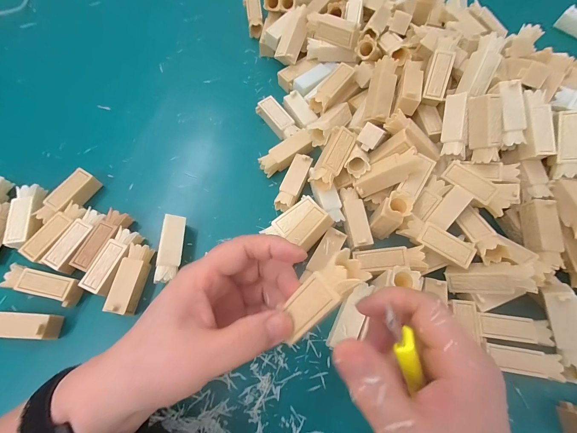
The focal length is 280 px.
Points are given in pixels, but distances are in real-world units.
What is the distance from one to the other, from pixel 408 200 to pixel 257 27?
12.22 inches

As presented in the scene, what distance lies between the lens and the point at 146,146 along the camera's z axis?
330 mm

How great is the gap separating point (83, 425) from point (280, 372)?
0.453ft

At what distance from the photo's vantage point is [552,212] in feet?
0.830

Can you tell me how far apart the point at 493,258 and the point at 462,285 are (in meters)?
0.034

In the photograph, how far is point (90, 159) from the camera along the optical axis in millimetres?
315

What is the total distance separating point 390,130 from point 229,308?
222 millimetres

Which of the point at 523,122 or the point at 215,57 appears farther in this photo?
the point at 215,57

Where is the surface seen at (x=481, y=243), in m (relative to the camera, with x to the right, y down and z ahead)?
(0.166, 0.023, 0.244)

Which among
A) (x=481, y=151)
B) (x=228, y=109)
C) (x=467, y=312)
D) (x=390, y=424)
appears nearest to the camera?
(x=390, y=424)

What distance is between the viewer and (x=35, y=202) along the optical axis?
27.7 centimetres

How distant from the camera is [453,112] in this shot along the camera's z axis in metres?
0.276

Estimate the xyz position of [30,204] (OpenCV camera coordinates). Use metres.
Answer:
(-0.249, -0.011, 0.275)

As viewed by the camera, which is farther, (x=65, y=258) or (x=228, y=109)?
(x=228, y=109)

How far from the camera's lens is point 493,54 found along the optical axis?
0.899 feet

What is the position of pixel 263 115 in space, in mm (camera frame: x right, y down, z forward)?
(-29, -117, 329)

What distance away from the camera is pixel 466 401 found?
0.126 metres

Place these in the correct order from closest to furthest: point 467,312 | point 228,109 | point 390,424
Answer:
point 390,424 → point 467,312 → point 228,109

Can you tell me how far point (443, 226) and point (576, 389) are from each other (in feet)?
0.540

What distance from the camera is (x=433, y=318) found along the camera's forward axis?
5.68 inches

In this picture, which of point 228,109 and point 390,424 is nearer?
point 390,424

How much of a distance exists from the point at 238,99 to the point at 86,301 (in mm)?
272

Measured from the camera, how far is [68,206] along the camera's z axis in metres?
0.276
